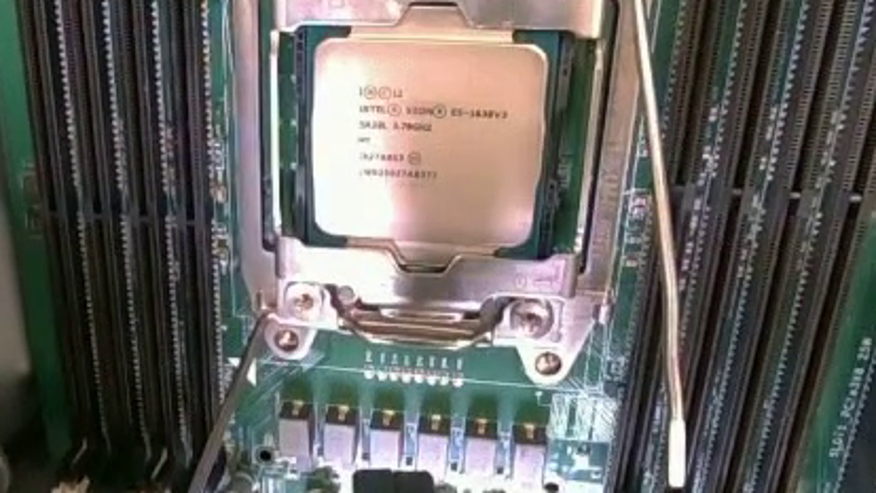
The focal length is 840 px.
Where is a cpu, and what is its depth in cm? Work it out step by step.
Location: (426, 138)
Edge pixels: (307, 144), (542, 158)
Size in pixels = √((542 - 307)² + (158 - 144)²) = 235 px
Actual size ≈ 4.5 cm
Distance = focal length × actual size / size in pixels = 840 × 4.5 / 235 = 16.1 cm
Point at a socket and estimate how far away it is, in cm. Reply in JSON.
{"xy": [257, 172], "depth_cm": 17.1}
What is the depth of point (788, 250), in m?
0.159
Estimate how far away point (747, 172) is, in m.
0.154
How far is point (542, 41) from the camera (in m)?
0.150
